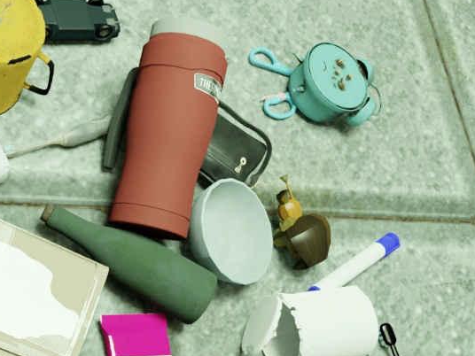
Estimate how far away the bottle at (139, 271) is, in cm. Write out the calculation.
Edges: (47, 205), (209, 305)
True size across the line of sight ≈ 17.8 cm
Size in the image = sqrt((209 - 47)^2 + (305 - 205)^2) = 190 px
Focal length ≈ 810 px
Depth = focal length * true size / size in the image = 810 * 17.8 / 190 = 75.9 cm
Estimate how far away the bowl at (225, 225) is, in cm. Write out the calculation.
Edges: (231, 178), (231, 283)
True size across the line of sight ≈ 10.5 cm
Size in the image = 283 - 178 = 105 px
Depth = focal length * true size / size in the image = 810 * 10.5 / 105 = 81.0 cm
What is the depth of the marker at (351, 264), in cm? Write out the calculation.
Edges: (316, 291), (396, 234)
True size across the line of sight ≈ 10.7 cm
Size in the image = sqrt((396 - 316)^2 + (291 - 234)^2) = 98 px
Depth = focal length * true size / size in the image = 810 * 10.7 / 98 = 88.4 cm
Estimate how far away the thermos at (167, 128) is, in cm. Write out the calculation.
Edges: (195, 20), (143, 232)
True size across the line of sight ≈ 21.1 cm
Size in the image = sqrt((195 - 143)^2 + (232 - 20)^2) = 218 px
Depth = focal length * true size / size in the image = 810 * 21.1 / 218 = 78.4 cm
